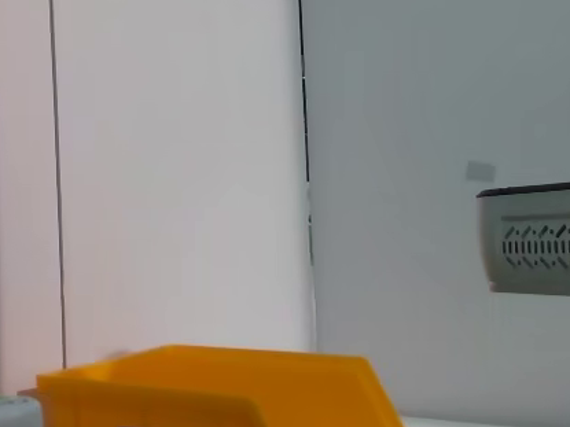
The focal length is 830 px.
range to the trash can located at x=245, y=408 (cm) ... 47.4
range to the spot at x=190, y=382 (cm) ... 65.9
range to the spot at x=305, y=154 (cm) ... 96.8
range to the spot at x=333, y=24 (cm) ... 95.9
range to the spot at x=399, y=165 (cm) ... 92.3
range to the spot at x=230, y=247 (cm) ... 81.7
